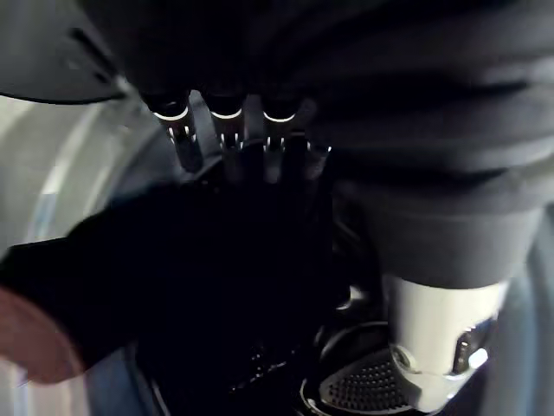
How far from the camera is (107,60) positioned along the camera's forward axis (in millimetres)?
166

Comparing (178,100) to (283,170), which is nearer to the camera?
(178,100)

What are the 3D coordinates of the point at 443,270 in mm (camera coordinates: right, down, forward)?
(40, 13, 66)

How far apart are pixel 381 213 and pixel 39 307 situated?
0.596 ft

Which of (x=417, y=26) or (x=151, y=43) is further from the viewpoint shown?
(x=151, y=43)

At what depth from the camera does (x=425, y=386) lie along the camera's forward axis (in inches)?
3.44

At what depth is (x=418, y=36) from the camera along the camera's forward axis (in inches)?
1.77

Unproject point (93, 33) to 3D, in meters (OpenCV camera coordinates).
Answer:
(-0.109, -0.106, 0.149)

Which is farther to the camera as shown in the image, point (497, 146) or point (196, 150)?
point (196, 150)

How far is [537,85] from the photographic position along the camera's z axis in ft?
0.155

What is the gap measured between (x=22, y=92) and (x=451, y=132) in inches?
9.80

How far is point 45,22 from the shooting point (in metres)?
0.150

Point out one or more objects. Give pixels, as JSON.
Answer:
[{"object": "dark garment", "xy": [209, 269]}]

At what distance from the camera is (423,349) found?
0.083 m

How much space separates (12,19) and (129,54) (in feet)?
0.515

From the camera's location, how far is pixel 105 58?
0.539ft

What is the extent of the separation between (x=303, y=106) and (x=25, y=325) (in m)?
0.178

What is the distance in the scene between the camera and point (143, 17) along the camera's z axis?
0.201 ft
